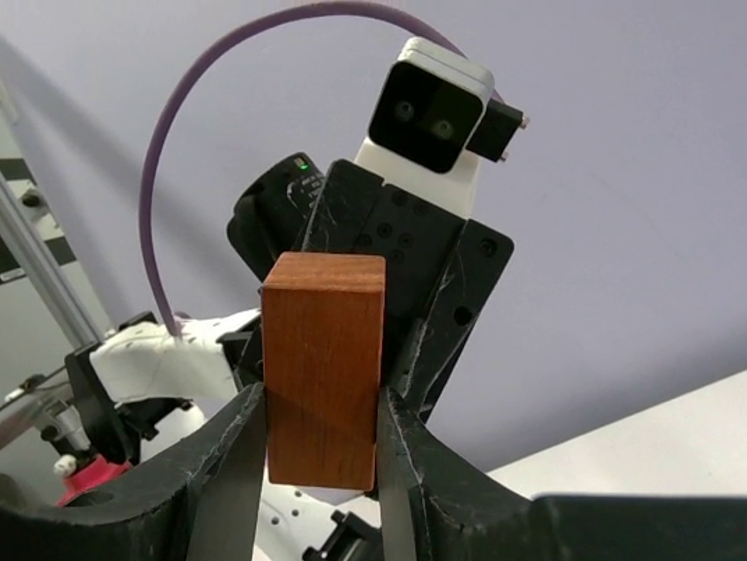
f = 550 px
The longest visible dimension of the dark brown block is 0.06 m.
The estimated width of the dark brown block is 0.03 m.
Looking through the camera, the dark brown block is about 0.13 m away.
